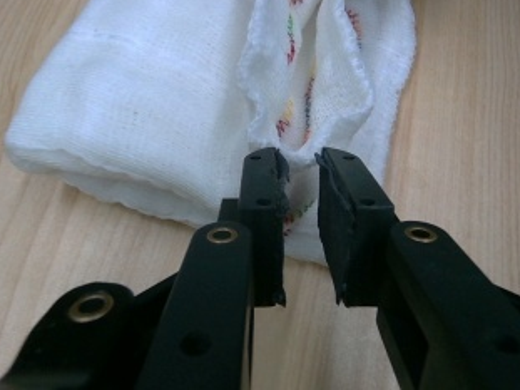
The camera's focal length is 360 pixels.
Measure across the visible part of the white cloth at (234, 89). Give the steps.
Physical span ≈ 13.5 cm
Opposite edges: (61, 38), (390, 135)
Span in the image = √((390 - 61)² + (135 - 38)²) = 343 px
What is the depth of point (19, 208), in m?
0.140
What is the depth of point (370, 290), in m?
0.085
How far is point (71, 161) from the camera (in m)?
0.121
